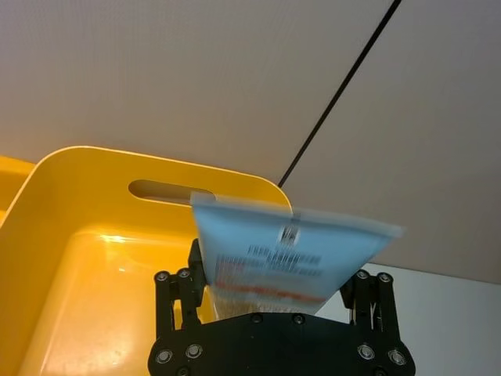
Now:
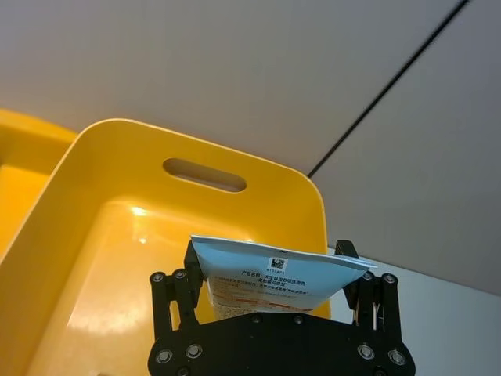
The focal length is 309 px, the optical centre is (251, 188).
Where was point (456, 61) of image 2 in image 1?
[392, 59]
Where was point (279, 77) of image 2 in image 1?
[233, 88]
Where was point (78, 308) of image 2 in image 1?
[52, 347]
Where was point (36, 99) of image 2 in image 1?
out of view
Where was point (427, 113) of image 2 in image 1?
[375, 110]
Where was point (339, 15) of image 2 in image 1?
[279, 25]
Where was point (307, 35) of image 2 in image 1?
[253, 47]
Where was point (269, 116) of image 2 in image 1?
[229, 127]
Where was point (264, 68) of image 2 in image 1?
[217, 82]
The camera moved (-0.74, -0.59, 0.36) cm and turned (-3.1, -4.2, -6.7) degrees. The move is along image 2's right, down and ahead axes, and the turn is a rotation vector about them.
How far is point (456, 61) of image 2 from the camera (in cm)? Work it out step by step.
Match in image 1: (392, 59)
Lens distortion: small
With the camera's turn undone = (392, 59) rotated by (3.1, 4.2, 6.7) degrees = (440, 53)
Parallax in x = 440 - 456 = -16 px
Pixels from centre = 440 - 251 = 189 px
Depth = (focal length × move right - pixels from centre × move ahead) / parallax = (309 × (-0.74) - 189 × 0.36) / (-16) = (-228.66 - 68.04) / (-16) = -296.7 / (-16) = 18.5 cm
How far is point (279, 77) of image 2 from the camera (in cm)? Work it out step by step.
Match in image 1: (233, 88)
Lens distortion: small
With the camera's turn undone = (233, 88) rotated by (3.1, 4.2, 6.7) degrees = (268, 69)
Parallax in x = 268 - 279 = -11 px
Pixels from centre = 268 - 251 = 17 px
Depth = (focal length × move right - pixels from centre × move ahead) / parallax = (309 × (-0.74) - 17 × 0.36) / (-11) = (-228.66 - 6.12) / (-11) = -234.78 / (-11) = 21.3 cm
